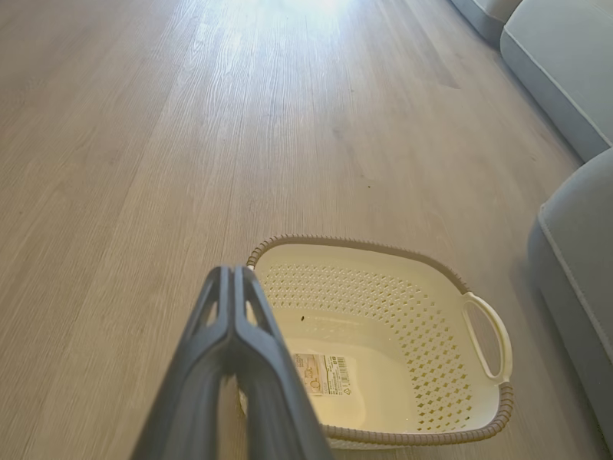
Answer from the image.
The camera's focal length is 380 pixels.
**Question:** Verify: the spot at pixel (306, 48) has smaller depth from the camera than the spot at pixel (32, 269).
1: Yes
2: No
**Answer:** 2

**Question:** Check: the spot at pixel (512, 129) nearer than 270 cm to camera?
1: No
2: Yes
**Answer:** 2

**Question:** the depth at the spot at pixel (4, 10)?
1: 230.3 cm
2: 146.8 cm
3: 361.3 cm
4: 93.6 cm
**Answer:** 4

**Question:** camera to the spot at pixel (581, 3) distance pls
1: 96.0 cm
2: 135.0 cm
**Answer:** 2

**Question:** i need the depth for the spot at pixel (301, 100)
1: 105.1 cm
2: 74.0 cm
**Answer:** 1

